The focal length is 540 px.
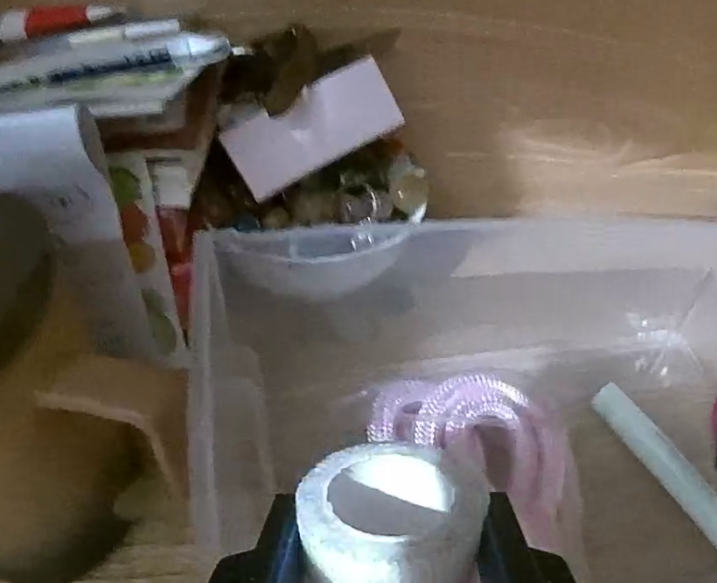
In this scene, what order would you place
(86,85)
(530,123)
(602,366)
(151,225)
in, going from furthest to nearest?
(530,123) > (602,366) > (151,225) > (86,85)

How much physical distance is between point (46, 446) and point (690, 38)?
1.299 feet

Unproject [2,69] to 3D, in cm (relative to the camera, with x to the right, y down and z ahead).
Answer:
(-13.2, -8.8, 15.6)

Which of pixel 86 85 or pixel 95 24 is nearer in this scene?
pixel 86 85

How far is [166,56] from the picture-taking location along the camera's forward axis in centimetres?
16.0

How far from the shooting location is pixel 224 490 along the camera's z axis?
120 mm

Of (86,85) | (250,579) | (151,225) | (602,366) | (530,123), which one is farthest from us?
(530,123)

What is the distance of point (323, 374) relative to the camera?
236 mm

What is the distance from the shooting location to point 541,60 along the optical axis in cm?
28.3

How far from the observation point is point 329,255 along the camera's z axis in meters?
0.199

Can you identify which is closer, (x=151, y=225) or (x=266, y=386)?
(x=151, y=225)

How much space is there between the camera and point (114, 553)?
0.557ft

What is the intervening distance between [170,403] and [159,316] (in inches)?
3.81

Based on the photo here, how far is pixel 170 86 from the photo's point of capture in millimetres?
151

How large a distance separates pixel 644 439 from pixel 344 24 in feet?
0.802

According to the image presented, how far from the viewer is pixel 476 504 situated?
10.1 cm

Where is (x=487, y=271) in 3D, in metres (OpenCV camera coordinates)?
(0.054, -0.009, 0.220)

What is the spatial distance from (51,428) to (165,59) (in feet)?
0.391

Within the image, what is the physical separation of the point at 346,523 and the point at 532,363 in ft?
0.558

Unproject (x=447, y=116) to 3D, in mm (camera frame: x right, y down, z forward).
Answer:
(50, -103, 300)

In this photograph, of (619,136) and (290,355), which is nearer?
(290,355)

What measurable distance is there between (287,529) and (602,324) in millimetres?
215

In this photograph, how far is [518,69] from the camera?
286mm
